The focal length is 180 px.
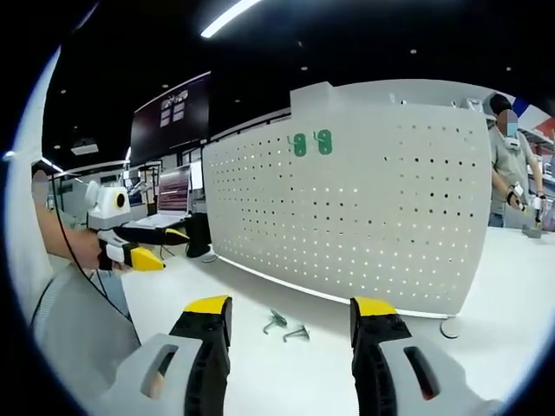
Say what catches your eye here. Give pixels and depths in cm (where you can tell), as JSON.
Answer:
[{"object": "white pegboard mounting plate", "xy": [364, 208], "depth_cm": 28.6}, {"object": "person", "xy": [510, 165]}]

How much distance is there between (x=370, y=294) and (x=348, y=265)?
0.250 ft

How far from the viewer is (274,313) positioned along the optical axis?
30.7 centimetres

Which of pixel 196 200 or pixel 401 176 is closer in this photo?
pixel 401 176

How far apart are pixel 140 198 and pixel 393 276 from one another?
502.7 centimetres

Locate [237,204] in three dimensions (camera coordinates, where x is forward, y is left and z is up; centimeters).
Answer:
(47.1, 13.4, 2.1)

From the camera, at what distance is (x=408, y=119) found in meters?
0.210

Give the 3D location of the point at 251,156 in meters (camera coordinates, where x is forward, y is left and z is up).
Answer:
(0.407, 0.084, 0.132)

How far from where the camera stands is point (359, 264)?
1.011ft

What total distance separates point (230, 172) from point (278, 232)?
0.693ft

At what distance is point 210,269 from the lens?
1.653ft

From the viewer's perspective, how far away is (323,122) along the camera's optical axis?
0.294 metres

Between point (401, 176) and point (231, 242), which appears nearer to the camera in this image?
point (401, 176)

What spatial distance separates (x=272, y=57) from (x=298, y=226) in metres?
2.729

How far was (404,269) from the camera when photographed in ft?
0.849

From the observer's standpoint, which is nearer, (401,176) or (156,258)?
(156,258)

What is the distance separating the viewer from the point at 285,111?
3.364 metres

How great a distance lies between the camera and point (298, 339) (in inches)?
9.93
